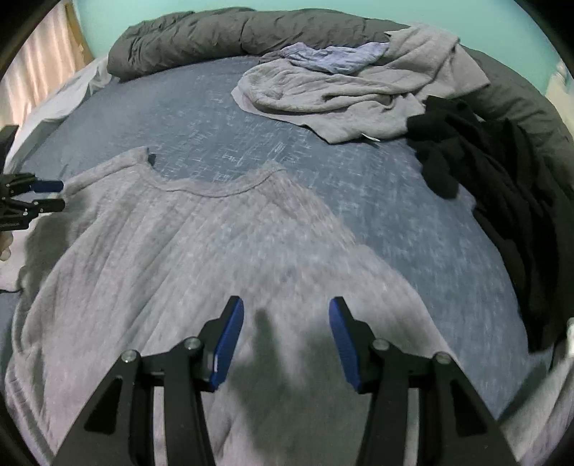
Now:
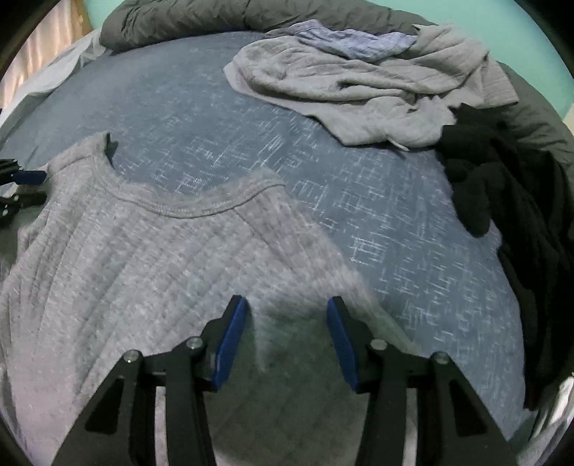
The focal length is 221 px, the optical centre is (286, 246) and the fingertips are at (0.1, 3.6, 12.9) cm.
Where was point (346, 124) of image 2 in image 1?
[330, 128]
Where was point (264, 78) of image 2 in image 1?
[266, 99]
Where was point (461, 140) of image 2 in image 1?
[423, 124]
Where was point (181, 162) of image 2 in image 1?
[212, 165]
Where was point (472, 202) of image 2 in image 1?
[437, 172]
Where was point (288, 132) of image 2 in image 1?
[287, 139]
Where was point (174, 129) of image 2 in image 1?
[202, 143]
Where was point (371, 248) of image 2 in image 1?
[352, 207]
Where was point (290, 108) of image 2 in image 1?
[288, 121]
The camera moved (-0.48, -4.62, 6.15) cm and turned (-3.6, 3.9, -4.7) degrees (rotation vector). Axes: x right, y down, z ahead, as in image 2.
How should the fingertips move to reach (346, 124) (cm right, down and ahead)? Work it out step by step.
Same point in image 1: (330, 128)
Lens distortion: large, but it has little effect on this depth
Corrected for the turn = (330, 128) rotated by (3.6, -3.9, 4.7) degrees = (326, 115)
Shift in x = 326 − 346 = -20 px
Pixels from centre = 326 − 286 = 40 px
Depth = (focal length × move right − pixels from centre × move ahead) ÷ shift = (221 × (-0.48) − 40 × 6.15) ÷ (-20) = (-106.08 − 246) ÷ (-20) = -352.08 ÷ (-20) = 17.6 cm
Right of the camera ≈ 5.6 cm
Down from the camera ≈ -11.3 cm
From the fingertips = (right, down, depth) − fingertips = (5.6, -11.3, 17.6) − (0.1, 3.6, 12.9) = (5.5, -14.9, 4.7) cm
Is that point where the fingertips would close? no
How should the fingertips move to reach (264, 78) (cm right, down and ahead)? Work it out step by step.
Same point in image 1: (266, 99)
Lens distortion: too large to triangulate
Estimated depth ≈ 20.0 cm
Right of the camera ≈ -2.5 cm
Down from the camera ≈ -19.5 cm
From the fingertips = (right, down, depth) − fingertips = (-2.5, -19.5, 20.0) − (0.1, 3.6, 12.9) = (-2.6, -23.1, 7.1) cm
Is that point where the fingertips would close? no
